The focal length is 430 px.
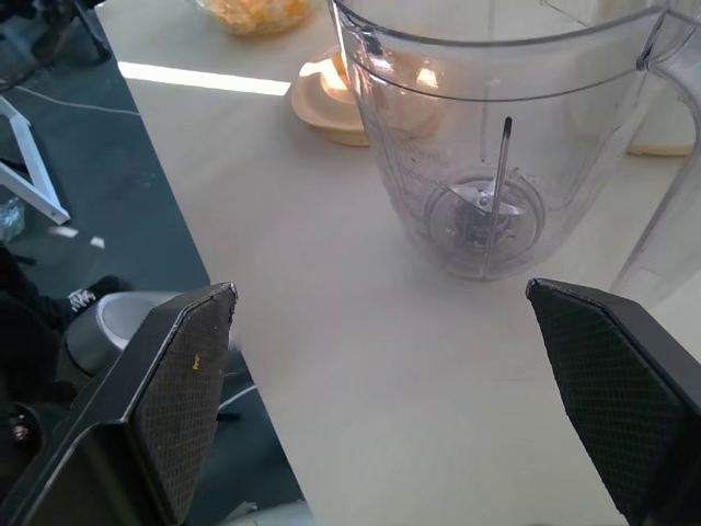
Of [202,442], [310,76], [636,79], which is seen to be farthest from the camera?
[310,76]

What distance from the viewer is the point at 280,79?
421 millimetres

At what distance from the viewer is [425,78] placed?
130 millimetres

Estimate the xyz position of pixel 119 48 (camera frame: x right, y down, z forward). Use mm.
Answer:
(-277, -263, 525)

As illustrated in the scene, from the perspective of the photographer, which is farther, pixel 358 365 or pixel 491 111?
pixel 358 365

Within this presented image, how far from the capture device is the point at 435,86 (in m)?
0.130

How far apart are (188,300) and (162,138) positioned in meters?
0.388

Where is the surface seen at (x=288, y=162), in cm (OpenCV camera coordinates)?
(-4.7, -8.3, 35.8)

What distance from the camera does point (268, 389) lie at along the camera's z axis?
0.860 feet

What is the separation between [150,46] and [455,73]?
512 millimetres

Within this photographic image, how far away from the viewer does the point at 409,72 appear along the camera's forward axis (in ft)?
0.430

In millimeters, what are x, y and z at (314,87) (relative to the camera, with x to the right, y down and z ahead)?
(-26, -150, 367)

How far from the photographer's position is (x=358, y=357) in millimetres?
260

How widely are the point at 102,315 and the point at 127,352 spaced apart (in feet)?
1.217

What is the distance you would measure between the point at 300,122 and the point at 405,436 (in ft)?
0.900

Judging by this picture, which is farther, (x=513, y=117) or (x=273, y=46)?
(x=273, y=46)

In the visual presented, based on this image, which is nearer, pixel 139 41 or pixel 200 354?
pixel 200 354

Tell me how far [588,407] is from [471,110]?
92mm

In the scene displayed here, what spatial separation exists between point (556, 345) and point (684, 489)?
0.033 metres

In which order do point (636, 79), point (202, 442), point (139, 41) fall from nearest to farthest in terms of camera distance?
1. point (202, 442)
2. point (636, 79)
3. point (139, 41)

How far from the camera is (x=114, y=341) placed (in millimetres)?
376

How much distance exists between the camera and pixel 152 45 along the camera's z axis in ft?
1.675

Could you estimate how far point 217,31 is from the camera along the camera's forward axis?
0.493 meters
